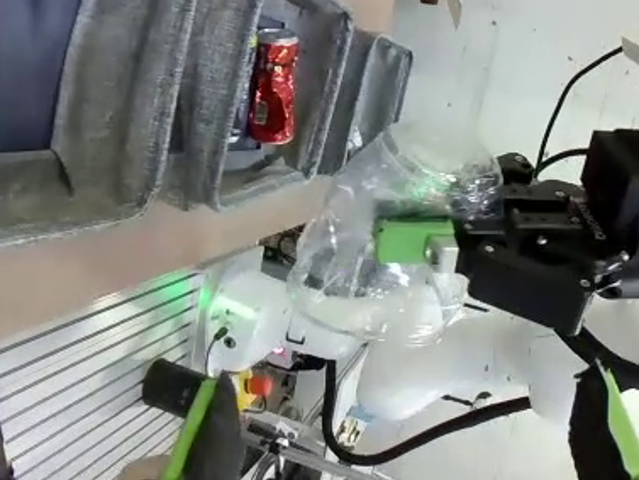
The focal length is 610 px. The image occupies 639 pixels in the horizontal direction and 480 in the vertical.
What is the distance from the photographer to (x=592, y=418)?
121 mm

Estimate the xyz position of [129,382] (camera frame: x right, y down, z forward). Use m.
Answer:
(-0.290, 0.215, 0.888)

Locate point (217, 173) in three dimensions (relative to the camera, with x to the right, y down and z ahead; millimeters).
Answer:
(-84, -54, 497)

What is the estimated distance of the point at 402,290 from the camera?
31.3cm

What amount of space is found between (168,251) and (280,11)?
0.30 m

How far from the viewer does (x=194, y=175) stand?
0.51 metres

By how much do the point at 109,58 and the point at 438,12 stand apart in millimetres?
3354

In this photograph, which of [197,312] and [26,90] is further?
[197,312]

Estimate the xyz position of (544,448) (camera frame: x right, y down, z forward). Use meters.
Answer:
(1.494, 1.413, 3.781)

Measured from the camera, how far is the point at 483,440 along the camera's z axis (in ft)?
12.78

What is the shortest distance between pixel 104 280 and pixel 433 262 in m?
0.34

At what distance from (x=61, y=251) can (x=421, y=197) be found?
0.30 meters

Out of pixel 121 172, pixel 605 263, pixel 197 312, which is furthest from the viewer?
pixel 197 312

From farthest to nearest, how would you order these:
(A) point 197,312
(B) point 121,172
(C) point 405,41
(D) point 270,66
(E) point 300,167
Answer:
1. (C) point 405,41
2. (A) point 197,312
3. (E) point 300,167
4. (D) point 270,66
5. (B) point 121,172

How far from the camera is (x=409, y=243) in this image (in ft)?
0.97

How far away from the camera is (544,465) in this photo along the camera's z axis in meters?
3.81

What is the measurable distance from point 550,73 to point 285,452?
9.352ft

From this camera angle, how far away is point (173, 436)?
107.4cm

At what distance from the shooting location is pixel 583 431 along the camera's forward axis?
12.5 centimetres

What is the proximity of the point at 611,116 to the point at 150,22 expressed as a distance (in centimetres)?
338.8

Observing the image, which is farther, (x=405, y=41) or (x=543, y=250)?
(x=405, y=41)

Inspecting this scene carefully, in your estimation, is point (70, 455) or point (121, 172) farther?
point (70, 455)

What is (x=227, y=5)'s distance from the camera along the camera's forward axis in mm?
468
